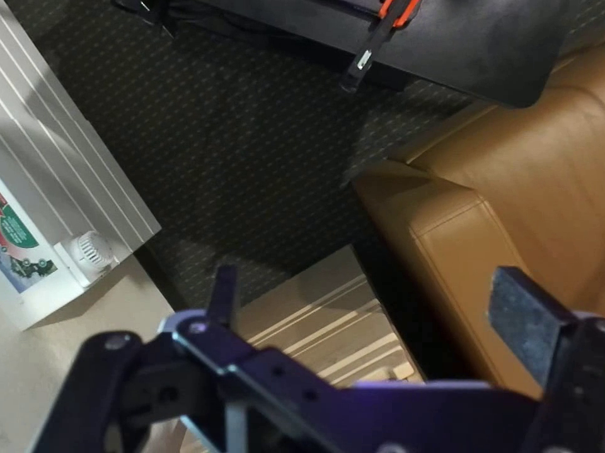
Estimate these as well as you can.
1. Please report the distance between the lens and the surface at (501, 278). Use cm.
15.7 cm
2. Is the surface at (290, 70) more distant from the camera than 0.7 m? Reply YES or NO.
YES
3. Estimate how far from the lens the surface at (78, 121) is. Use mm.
1059 mm
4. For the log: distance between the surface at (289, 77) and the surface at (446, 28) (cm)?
64.7 cm
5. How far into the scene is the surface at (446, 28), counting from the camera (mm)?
656 mm
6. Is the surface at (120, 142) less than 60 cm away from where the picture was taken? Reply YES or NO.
NO
